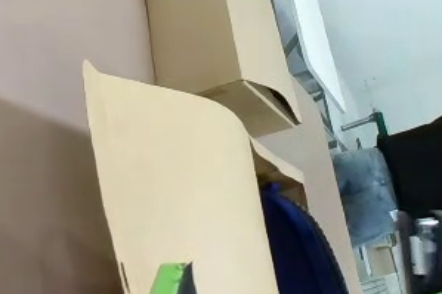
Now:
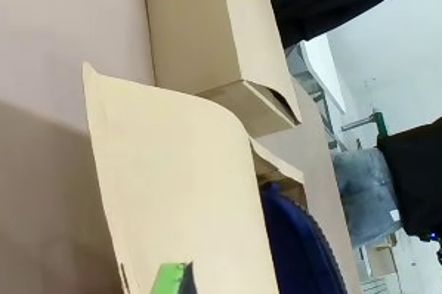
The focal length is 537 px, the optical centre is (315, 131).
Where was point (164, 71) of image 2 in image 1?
[164, 70]
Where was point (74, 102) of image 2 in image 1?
[75, 101]
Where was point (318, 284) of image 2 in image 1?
[318, 284]
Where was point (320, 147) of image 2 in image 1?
[320, 146]
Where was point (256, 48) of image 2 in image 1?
[256, 47]
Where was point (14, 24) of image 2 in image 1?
[13, 23]
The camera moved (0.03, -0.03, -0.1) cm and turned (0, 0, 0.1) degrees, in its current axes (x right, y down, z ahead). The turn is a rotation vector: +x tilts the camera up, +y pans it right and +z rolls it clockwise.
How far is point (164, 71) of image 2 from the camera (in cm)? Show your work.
Match in image 1: (164, 70)
Lens distortion: too large to triangulate
Estimated depth ≈ 48.8 cm
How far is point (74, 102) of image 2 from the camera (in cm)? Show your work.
Match in image 1: (75, 101)
Lens distortion: too large to triangulate
Estimated depth ≈ 35.3 cm
